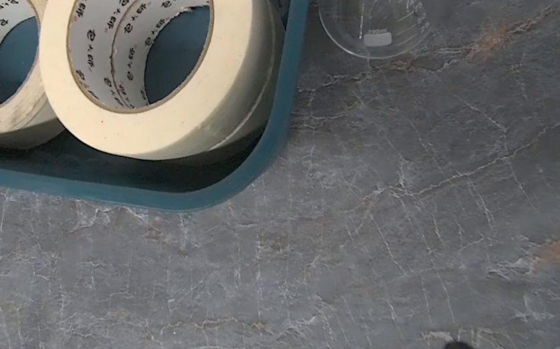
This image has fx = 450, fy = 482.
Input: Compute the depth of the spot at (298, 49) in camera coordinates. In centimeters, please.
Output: Around 19.2 cm.
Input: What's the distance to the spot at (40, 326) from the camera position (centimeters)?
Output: 28.4 cm.
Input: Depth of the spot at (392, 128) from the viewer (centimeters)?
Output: It's roughly 25.3 cm from the lens.
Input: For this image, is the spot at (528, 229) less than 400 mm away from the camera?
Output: Yes.
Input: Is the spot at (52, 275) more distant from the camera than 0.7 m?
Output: No.
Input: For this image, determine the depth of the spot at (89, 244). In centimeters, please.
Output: Approximately 28.3 cm.
